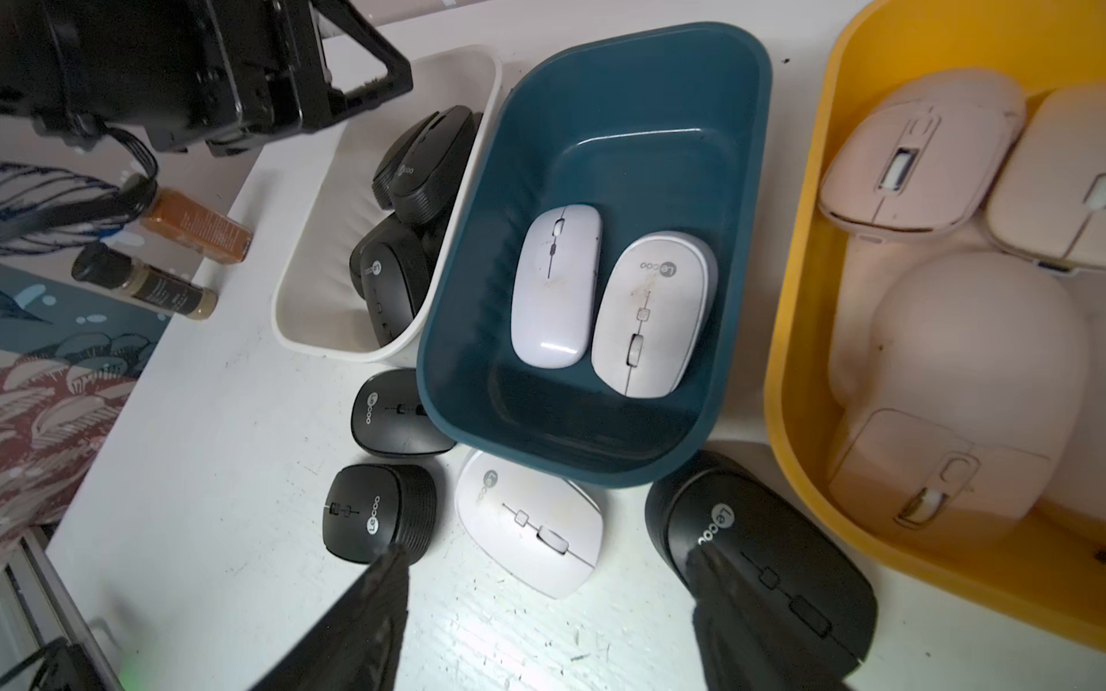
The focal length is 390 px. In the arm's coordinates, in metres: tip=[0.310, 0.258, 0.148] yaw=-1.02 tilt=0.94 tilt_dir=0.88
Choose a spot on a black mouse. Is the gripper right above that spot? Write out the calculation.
Black mouse: at (759, 562)
Spot straight below the gripper: (647, 541)
Error right in the image ~ 0.049 m
Error up in the image ~ -0.006 m
Image right, in the arm's axes = (cos(yaw), sin(yaw)) = (cos(-1.02), sin(-1.02)) = (0.523, -0.852)
Image up, in the arm's axes = (-sin(yaw), cos(yaw)) = (0.852, 0.523)
Move = error right * image right + error up * image up = 0.049 * (0.523, -0.852) + (-0.006) * (0.852, 0.523) = (0.021, -0.045) m
New position = tip + move = (0.310, 0.258) + (0.021, -0.045) = (0.331, 0.213) m
Length of the move = sqrt(0.021**2 + (-0.045)**2) = 0.050 m
Lined up (within 0.02 m)? 0.050 >= 0.02, so no
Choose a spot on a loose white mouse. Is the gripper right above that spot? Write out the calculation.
Loose white mouse: at (526, 519)
Spot straight below the gripper: (647, 541)
Error right in the image ~ -0.061 m
Error up in the image ~ 0.009 m
Image right, in the arm's axes = (cos(yaw), sin(yaw)) = (cos(-1.02), sin(-1.02)) = (0.523, -0.852)
Image up, in the arm's axes = (-sin(yaw), cos(yaw)) = (0.852, 0.523)
Move = error right * image right + error up * image up = -0.061 * (0.523, -0.852) + 0.009 * (0.852, 0.523) = (-0.024, 0.057) m
New position = tip + move = (0.310, 0.258) + (-0.024, 0.057) = (0.286, 0.315) m
Length of the move = sqrt((-0.024)**2 + 0.057**2) = 0.062 m
Lined up (within 0.02 m)? 0.062 >= 0.02, so no
